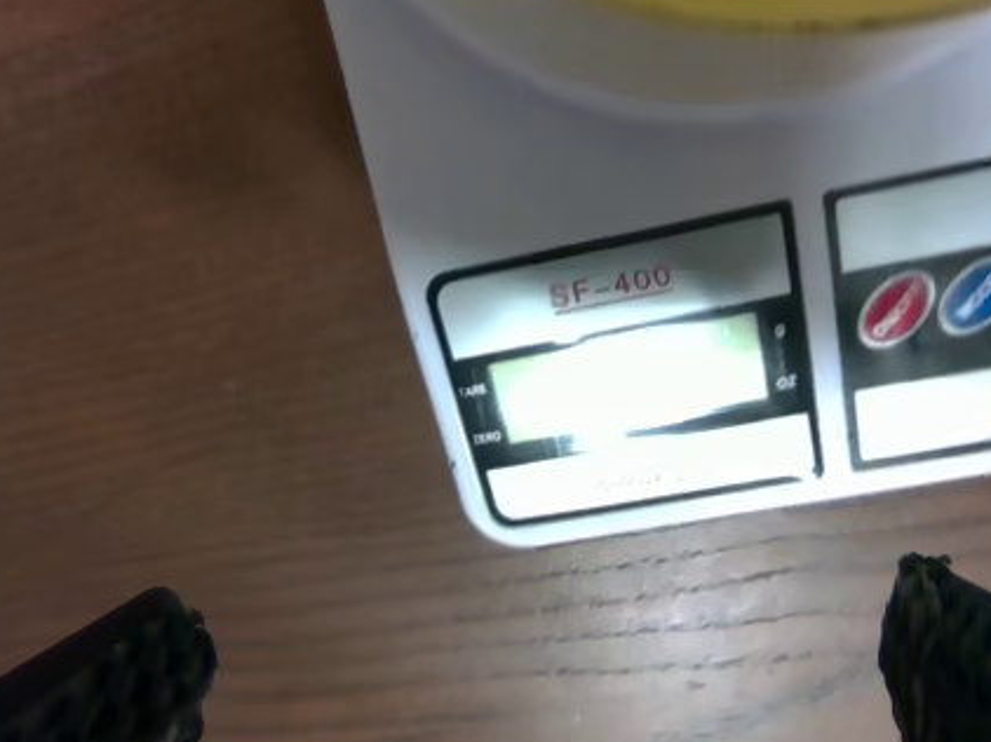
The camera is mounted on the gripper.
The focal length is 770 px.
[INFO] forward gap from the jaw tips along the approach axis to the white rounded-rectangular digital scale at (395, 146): 7 cm
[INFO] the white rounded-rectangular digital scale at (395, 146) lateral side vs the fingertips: left
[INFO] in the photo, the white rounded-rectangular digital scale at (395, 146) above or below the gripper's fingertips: above
